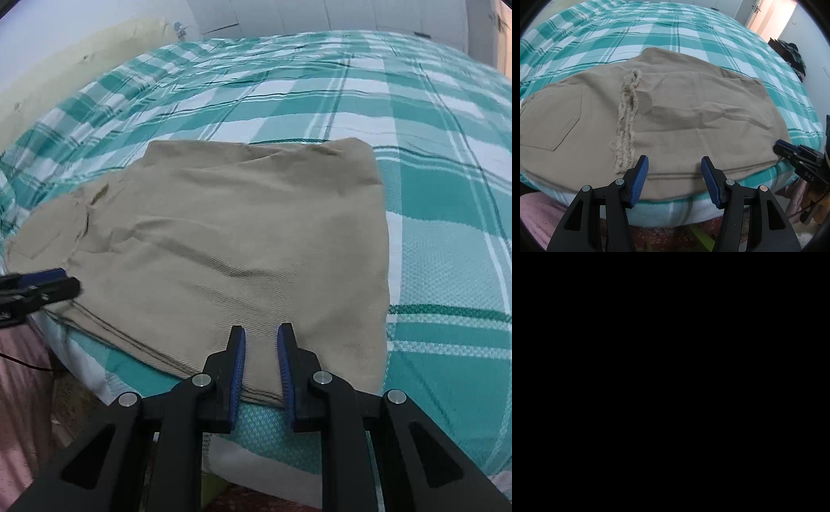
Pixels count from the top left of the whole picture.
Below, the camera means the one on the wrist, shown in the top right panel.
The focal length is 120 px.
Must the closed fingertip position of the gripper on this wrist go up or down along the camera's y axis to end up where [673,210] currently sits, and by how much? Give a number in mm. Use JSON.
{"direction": "down", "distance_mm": 58}

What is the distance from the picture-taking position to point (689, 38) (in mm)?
309

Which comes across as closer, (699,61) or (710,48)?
(699,61)

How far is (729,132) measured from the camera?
0.148m

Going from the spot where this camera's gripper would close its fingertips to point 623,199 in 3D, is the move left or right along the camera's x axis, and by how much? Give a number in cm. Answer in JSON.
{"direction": "left", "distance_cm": 3.2}

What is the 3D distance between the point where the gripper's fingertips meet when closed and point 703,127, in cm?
5.4

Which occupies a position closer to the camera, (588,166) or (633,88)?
(588,166)

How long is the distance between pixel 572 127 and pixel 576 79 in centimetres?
11.5

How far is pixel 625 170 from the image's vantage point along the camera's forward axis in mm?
113

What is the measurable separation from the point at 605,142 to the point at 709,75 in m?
0.198

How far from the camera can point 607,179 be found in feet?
0.350

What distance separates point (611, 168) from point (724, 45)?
0.473m

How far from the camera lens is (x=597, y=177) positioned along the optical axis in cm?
10.4

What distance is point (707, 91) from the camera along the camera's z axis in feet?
0.573

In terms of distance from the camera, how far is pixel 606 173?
0.109m

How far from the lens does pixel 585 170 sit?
10.4 cm

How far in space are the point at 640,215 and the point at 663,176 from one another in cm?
5.9

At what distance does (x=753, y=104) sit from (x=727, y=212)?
0.208 metres

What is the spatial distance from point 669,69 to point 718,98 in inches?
4.05

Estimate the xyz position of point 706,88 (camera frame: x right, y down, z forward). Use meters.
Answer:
(0.053, -0.063, 0.178)

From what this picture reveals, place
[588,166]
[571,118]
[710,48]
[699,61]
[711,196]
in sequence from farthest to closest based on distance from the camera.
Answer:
[710,48], [699,61], [571,118], [588,166], [711,196]

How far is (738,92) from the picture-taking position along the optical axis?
19.5cm

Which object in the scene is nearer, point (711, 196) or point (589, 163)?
point (711, 196)

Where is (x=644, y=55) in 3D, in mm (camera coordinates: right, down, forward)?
(-58, -146, 206)

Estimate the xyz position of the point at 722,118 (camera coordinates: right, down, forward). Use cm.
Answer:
(6.8, -1.4, 15.6)

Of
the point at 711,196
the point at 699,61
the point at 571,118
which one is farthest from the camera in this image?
the point at 699,61

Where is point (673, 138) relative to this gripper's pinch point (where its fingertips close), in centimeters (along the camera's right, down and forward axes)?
(0.0, -2.3, 0.9)
